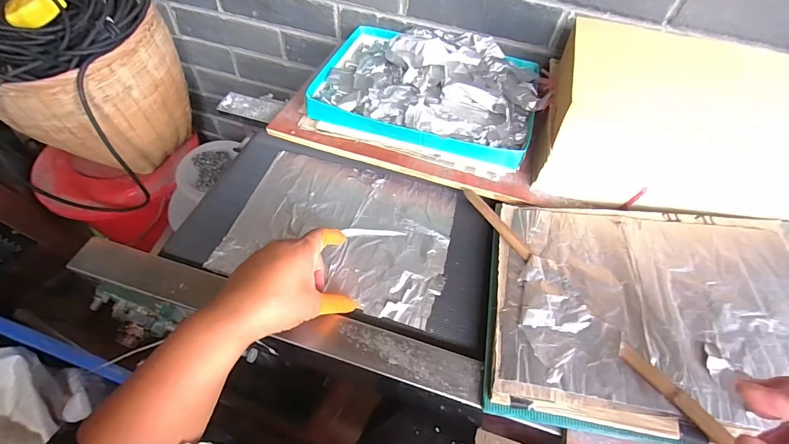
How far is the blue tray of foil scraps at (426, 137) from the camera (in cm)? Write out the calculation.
Endpoints: (320, 69), (533, 124)
True span ≈ 30.8 cm
Apparent span = √((533 - 320)² + (124 - 69)²) = 220 px
Focal length ≈ 380 px
Depth = focal length · true span / apparent span = 380 · 30.8 / 220 = 53.2 cm
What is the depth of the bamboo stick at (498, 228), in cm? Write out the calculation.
Endpoints: (464, 188), (529, 258)
True span ≈ 10.8 cm
Apparent span = √((529 - 464)² + (258 - 188)²) = 96 px
Depth = focal length · true span / apparent span = 380 · 10.8 / 96 = 42.8 cm
